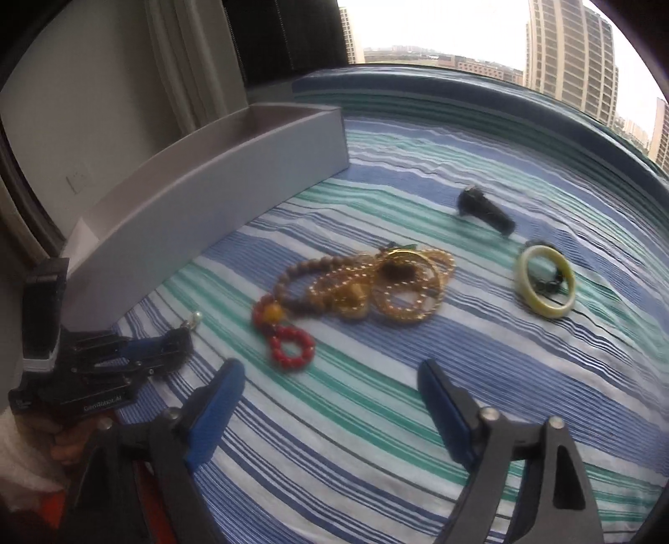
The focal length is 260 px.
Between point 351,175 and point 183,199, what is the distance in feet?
0.775

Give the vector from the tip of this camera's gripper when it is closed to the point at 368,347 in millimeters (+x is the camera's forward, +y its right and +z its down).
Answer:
(68, 29, 8)

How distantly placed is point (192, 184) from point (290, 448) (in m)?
0.277

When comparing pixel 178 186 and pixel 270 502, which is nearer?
pixel 270 502

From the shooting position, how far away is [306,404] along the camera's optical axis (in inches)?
6.98

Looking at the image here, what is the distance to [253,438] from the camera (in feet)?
0.542

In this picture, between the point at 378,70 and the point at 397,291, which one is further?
the point at 378,70

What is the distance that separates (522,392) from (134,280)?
1.376 ft

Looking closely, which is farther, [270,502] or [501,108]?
[501,108]

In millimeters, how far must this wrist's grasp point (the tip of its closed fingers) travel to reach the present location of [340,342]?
75

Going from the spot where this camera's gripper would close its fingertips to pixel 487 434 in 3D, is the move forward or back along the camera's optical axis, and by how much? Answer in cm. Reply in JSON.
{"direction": "back", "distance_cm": 6.8}

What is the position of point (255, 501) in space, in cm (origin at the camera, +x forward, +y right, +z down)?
(13.3, -5.3, 15.2)

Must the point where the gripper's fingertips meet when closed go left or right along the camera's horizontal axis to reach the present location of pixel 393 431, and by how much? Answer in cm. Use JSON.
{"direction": "right", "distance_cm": 4.3}

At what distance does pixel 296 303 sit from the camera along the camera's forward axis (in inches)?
9.18

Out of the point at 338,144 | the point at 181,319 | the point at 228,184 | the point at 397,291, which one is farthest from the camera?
the point at 338,144

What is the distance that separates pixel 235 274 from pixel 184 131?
88.7 cm

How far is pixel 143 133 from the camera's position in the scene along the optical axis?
2.181 feet

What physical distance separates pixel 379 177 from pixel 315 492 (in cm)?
37.2

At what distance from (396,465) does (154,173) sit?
0.620 meters

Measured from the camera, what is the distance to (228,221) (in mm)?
304

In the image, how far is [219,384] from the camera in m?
0.090

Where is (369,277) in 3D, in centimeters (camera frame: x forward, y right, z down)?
(22.7, 3.6, -1.1)

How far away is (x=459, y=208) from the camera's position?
0.860 feet

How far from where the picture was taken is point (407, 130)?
17.72 inches

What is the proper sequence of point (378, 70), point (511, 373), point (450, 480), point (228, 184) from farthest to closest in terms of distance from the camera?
point (378, 70) > point (228, 184) > point (511, 373) > point (450, 480)

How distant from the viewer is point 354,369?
18.9 centimetres

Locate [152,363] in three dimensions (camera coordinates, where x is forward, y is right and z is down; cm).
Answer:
(17.7, -15.1, 6.3)
